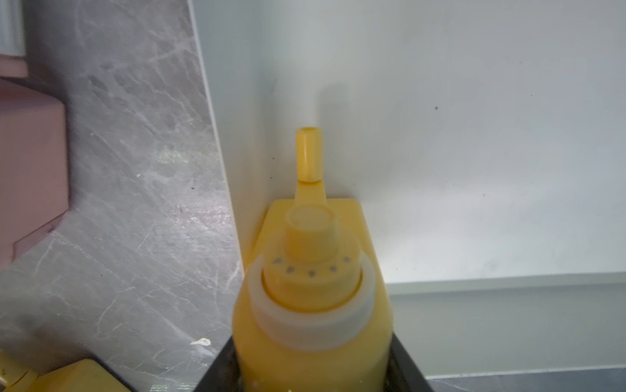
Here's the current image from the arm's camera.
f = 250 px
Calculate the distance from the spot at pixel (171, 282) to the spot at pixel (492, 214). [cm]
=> 18.9cm
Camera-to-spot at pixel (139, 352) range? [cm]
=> 18.1cm
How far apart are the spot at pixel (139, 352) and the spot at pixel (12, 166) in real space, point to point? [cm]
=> 14.3cm
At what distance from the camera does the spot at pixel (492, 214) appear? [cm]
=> 13.7cm
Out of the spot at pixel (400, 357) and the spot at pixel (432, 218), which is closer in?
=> the spot at pixel (400, 357)
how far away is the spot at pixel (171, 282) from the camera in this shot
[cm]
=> 15.6cm
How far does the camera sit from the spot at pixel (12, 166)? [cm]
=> 9.3cm
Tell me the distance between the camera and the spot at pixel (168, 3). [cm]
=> 10.0cm
